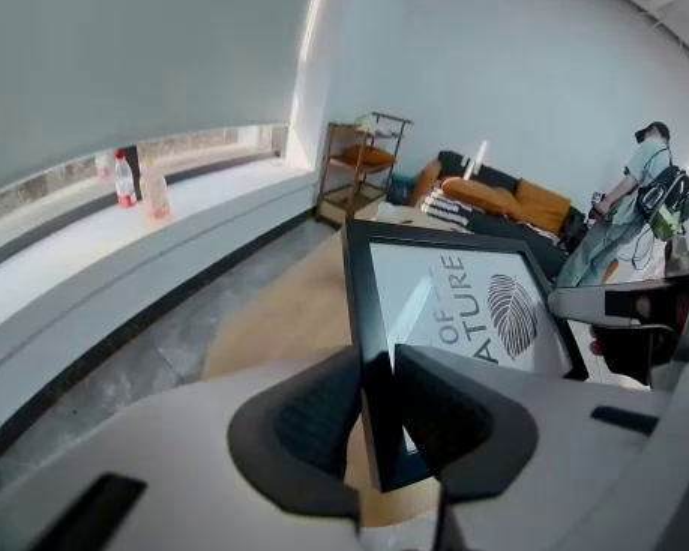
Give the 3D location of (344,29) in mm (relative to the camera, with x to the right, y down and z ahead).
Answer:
(-59, -1393, 854)

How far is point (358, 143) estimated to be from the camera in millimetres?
1767

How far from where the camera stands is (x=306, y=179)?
1.443m

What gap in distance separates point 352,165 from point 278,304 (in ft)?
3.979

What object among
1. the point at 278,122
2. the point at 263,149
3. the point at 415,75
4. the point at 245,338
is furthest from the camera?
the point at 415,75

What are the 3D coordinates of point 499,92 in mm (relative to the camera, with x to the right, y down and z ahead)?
(1408, -1671, 1377)

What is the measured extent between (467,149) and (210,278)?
2.419 m

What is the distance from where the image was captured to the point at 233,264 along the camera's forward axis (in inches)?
50.05

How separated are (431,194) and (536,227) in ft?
3.619

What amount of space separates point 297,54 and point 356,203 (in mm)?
1284

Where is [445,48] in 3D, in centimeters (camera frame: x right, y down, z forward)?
(88.4, -210.2, 134.4)

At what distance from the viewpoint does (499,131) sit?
62.77 inches

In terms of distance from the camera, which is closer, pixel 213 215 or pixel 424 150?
pixel 213 215

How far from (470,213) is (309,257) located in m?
1.453

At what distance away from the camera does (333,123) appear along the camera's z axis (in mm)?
1296

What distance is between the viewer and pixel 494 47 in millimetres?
1134

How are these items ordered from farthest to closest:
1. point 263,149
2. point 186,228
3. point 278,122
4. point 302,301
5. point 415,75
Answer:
1. point 415,75
2. point 263,149
3. point 278,122
4. point 186,228
5. point 302,301

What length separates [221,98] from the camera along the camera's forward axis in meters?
0.833

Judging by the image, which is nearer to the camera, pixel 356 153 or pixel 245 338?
pixel 245 338

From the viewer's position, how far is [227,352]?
0.437m

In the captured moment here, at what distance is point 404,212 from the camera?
2.649 ft

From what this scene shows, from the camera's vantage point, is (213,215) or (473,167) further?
(473,167)

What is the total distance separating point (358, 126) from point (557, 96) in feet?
6.456
